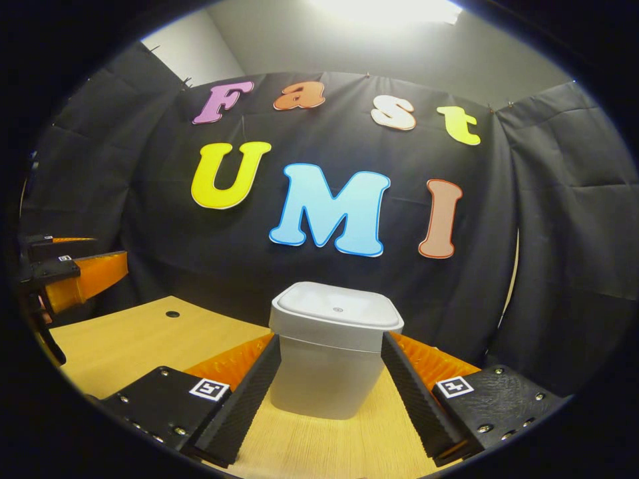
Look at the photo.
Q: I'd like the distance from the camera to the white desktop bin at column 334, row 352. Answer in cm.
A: 24.9 cm
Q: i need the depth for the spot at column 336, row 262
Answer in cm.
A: 66.1 cm
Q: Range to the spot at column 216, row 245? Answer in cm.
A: 69.6 cm
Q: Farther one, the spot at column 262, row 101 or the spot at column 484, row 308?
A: The spot at column 262, row 101
